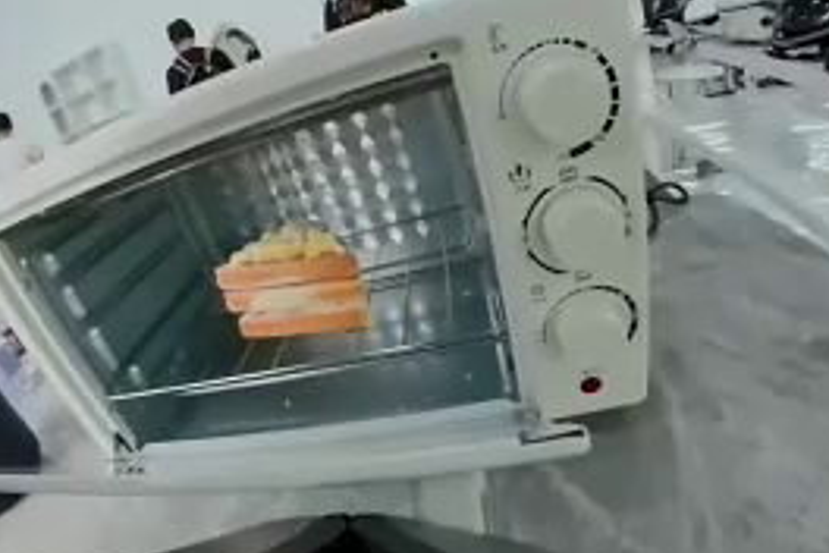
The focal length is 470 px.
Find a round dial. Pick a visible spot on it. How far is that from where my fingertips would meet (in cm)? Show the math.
Where the fingertips would meet: pixel (327, 500), depth: about 10.7 cm
Round dial: pixel (576, 221), depth: about 21.1 cm
Forward = object depth - fingertip depth = 21.1 - 10.7 = 10.4 cm
Right of the fingertips: about 11.1 cm
Down from the fingertips: about -8.0 cm
Distance = sqrt(forward^2 + right^2 + down^2) = sqrt(10.4^2 + 11.1^2 + (-8.0)^2) = 17.2 cm
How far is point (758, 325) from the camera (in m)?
0.30
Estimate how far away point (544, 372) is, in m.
0.27
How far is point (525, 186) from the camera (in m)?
0.21
